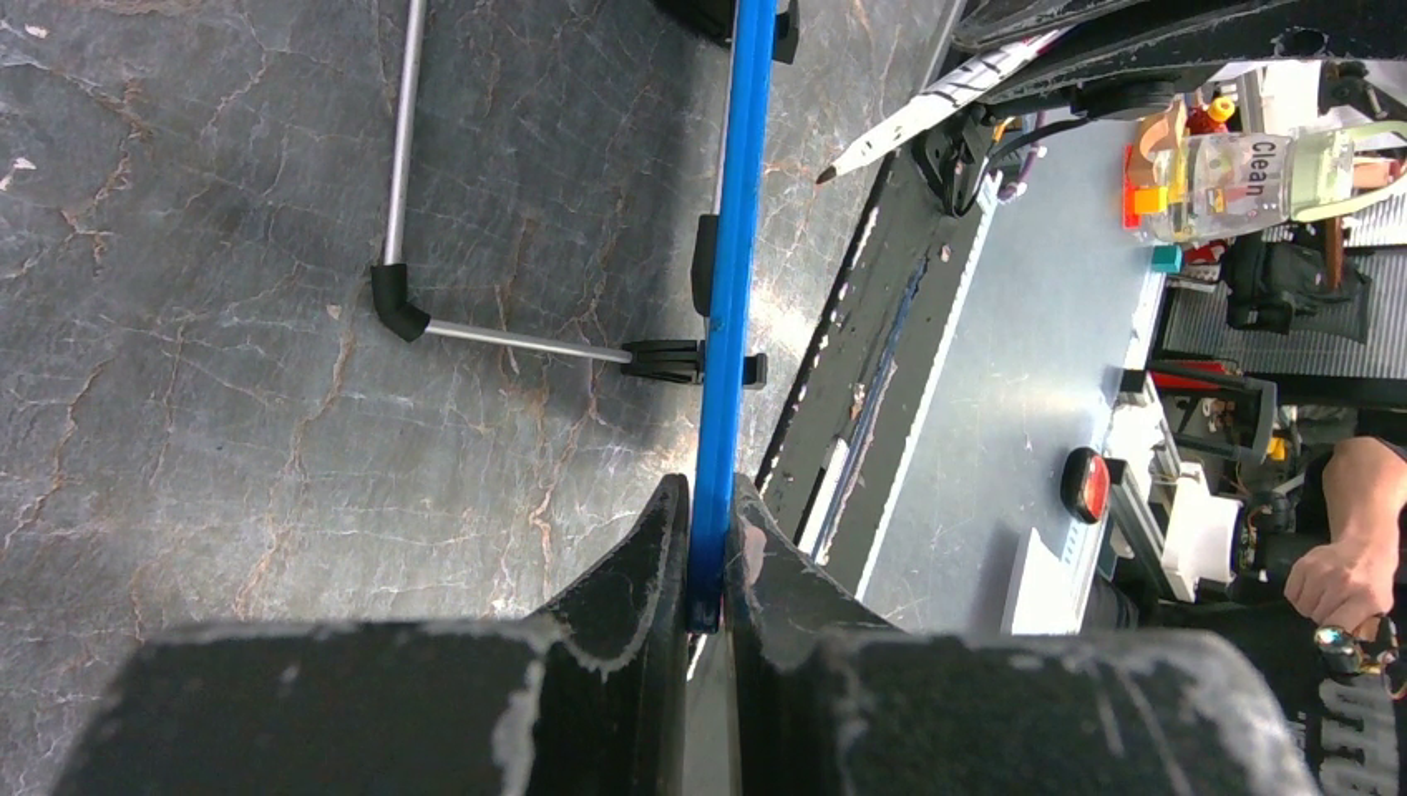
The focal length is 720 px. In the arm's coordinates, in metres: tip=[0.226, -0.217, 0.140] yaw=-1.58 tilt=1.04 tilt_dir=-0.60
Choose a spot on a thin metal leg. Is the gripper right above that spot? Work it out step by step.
Thin metal leg: at (397, 208)
Spot straight below the gripper: (437, 433)
Gap right in the picture: about -0.013 m
Gap up in the picture: about 0.075 m
Picture right, in the arm's axes = (cos(yaw), sin(yaw)) = (cos(-1.58), sin(-1.58)) = (-0.009, -1.000)
Picture up, in the arm's axes = (-sin(yaw), cos(yaw)) = (1.000, -0.009)
Move = gap right * picture right + gap up * picture up = -0.013 * (-0.009, -1.000) + 0.075 * (1.000, -0.009) = (0.075, 0.012) m
Goal = tip + move = (0.226, -0.217) + (0.075, 0.012) = (0.301, -0.205) m
Distance to move = sqrt(0.075^2 + 0.012^2) = 0.076 m
Lined up (within 0.02 m)? 0.076 >= 0.02, so no
